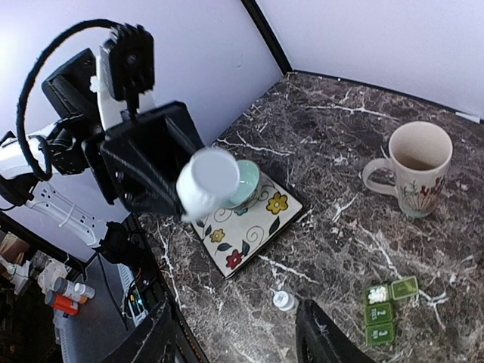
Input: Would a leftward move of the gripper carry it away from the white bottle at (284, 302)?
Output: yes
Input: The white bottle is where the flowered square plate at (232, 236) needs to go. Does it have to move closer to the camera or farther from the camera?
Output: closer
Input: Where is the white bottle vertically in the frame compared to the flowered square plate at (232, 236), up or down?
Output: down
